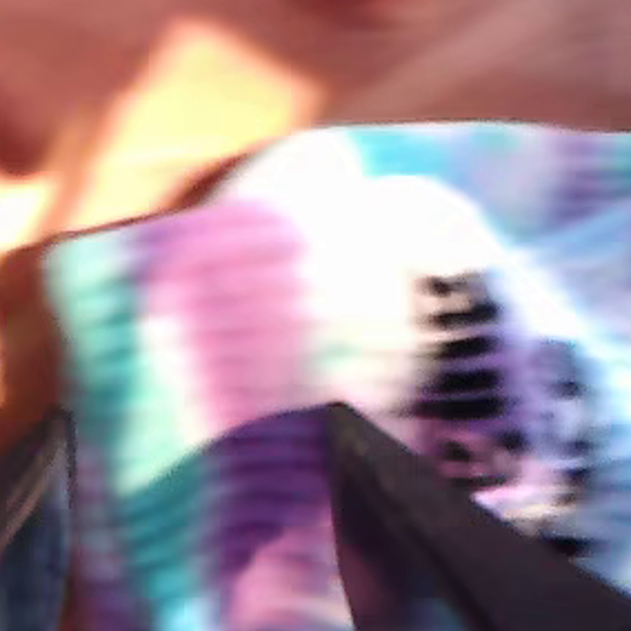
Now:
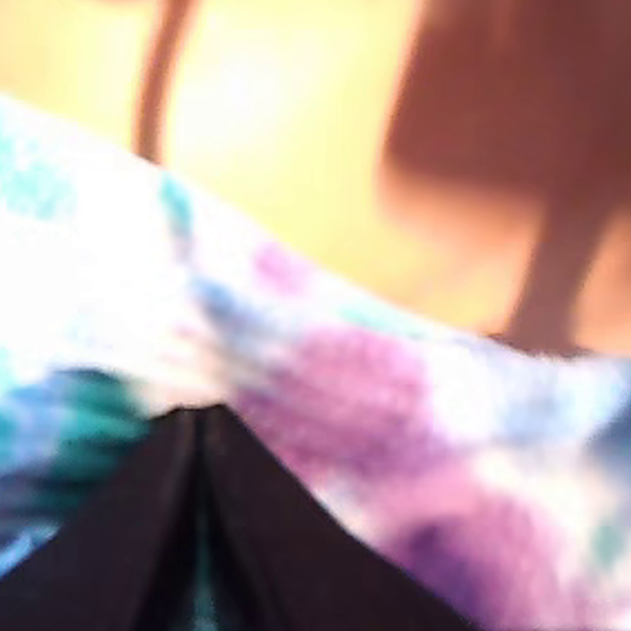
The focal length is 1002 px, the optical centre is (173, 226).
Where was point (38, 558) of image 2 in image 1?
on the gripper
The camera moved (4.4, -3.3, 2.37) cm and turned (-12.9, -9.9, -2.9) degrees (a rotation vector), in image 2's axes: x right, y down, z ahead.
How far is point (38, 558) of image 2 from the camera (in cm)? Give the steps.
Same point in image 1: it moves with the camera, so can't triangulate
Estimated depth ≈ 9.2 cm
